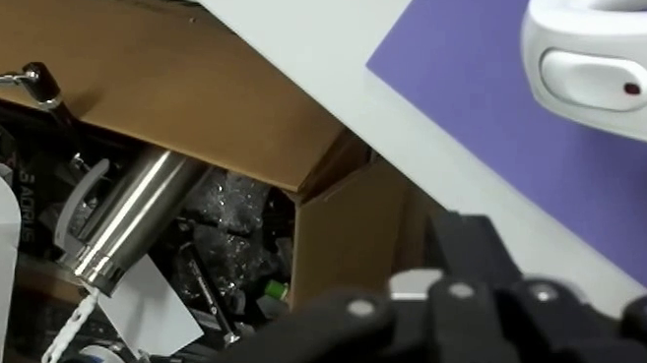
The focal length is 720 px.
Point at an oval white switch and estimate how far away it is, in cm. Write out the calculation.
Location: (601, 83)
Edges: (593, 108), (600, 57)
Apparent size = sqrt((600 - 593)^2 + (108 - 57)^2) = 51 px
Actual size: about 1.5 cm
Depth = focal length * actual size / apparent size = 720 * 1.5 / 51 = 21.2 cm
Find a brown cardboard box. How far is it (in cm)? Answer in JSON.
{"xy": [163, 80], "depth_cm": 97.6}
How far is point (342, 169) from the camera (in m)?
0.96
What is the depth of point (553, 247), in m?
0.45
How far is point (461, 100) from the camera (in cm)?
42.5
